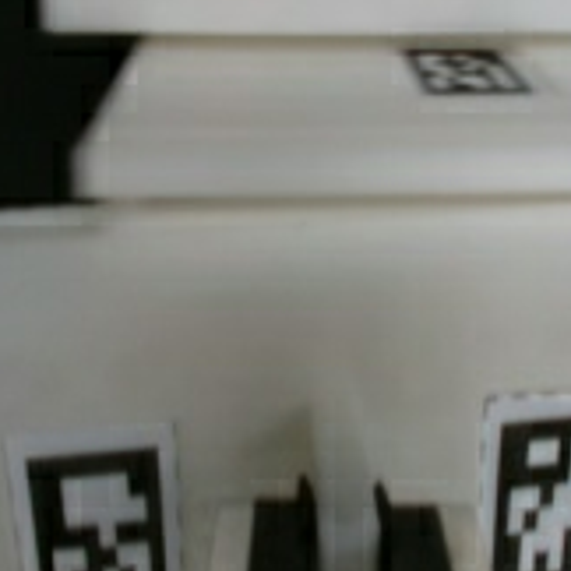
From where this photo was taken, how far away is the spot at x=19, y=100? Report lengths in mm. The depth is 135 mm.
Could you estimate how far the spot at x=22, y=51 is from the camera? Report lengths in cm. Somewhere near 13.3 cm.
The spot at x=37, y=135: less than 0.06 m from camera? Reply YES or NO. NO.
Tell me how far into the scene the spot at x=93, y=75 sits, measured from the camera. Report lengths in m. The spot at x=93, y=75 sits about 0.129 m away.
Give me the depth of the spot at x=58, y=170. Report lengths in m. That's 0.137 m.
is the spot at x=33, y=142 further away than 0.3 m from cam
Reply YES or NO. NO.
